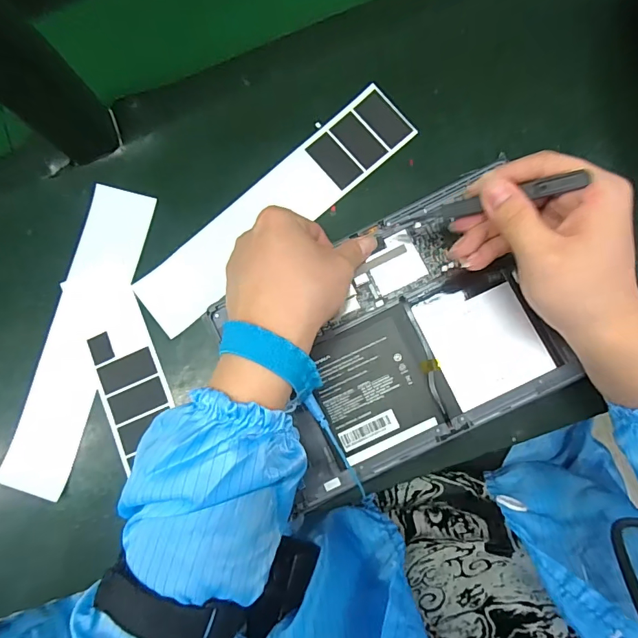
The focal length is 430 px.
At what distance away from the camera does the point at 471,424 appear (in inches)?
11.69

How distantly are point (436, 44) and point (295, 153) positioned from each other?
0.148 metres

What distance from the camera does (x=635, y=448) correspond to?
27.4cm

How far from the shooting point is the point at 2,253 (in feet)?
1.235

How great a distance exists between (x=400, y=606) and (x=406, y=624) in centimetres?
1.4

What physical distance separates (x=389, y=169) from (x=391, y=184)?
0.014 m

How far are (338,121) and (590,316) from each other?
0.254 m

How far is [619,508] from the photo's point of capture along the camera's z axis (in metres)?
0.274

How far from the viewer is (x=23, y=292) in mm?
371

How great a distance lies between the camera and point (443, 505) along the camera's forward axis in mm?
362

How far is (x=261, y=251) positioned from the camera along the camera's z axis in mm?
260

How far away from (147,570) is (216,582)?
0.119 feet

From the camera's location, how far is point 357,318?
1.056ft

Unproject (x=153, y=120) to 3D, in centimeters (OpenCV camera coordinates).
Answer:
(-14.5, -17.4, 39.1)

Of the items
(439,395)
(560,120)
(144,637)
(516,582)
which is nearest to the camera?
(144,637)

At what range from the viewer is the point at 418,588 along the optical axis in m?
0.266

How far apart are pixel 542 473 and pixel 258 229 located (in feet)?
0.939

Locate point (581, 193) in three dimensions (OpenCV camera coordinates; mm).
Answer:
(144, -68, 237)

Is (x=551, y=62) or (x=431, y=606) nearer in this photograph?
(x=431, y=606)

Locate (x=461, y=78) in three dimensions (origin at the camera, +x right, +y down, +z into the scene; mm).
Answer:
(118, -197, 364)

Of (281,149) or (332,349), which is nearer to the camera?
(332,349)

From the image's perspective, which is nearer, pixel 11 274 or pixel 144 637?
pixel 144 637

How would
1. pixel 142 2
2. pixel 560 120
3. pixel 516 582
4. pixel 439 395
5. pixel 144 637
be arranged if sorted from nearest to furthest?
pixel 144 637 → pixel 516 582 → pixel 439 395 → pixel 560 120 → pixel 142 2
